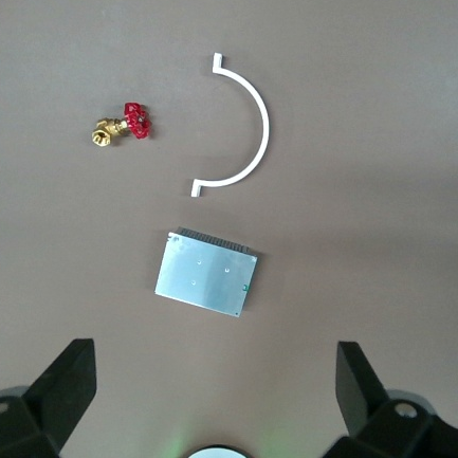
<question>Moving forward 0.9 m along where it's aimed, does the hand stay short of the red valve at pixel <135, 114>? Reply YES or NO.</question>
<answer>NO</answer>
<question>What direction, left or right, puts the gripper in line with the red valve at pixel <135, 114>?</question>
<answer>left</answer>
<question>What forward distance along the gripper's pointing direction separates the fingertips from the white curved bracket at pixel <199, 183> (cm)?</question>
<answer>41.8 cm more.</answer>
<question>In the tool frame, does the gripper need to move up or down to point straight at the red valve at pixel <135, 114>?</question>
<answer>It's up in the gripper's frame.</answer>
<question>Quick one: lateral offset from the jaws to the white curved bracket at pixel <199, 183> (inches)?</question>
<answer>It's 1.9 in left.</answer>
